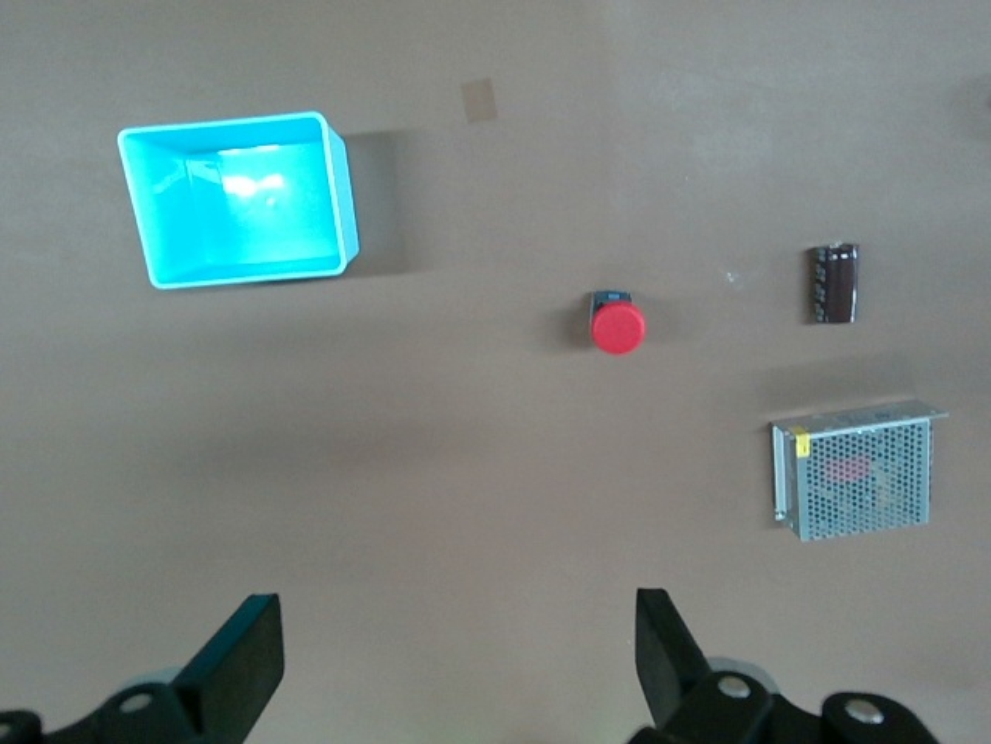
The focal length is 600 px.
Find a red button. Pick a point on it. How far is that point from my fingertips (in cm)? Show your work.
Where the fingertips would meet: at (462, 605), depth ≈ 16.4 cm
Red button: at (617, 321), depth ≈ 42.8 cm
Forward = object depth − fingertip depth = 42.8 − 16.4 = 26.4 cm
Right of the fingertips ≈ 9.3 cm
Down from the fingertips ≈ -10.3 cm
Distance = √(forward² + right² + down²) = √(26.4² + 9.3² + (-10.3)²) = 29.8 cm
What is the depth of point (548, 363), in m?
0.51
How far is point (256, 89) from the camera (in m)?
0.46
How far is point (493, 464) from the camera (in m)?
0.54
